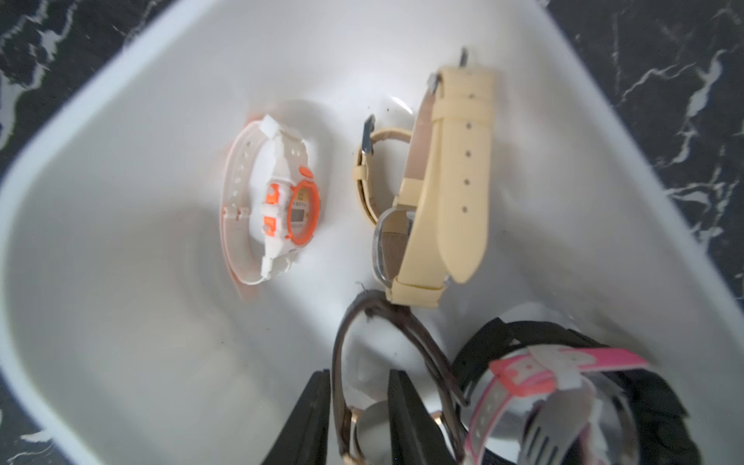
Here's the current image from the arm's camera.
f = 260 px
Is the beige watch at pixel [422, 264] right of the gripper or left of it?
right
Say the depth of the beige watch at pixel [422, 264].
8.7 centimetres
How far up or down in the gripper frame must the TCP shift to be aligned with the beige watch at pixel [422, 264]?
4.0 centimetres up
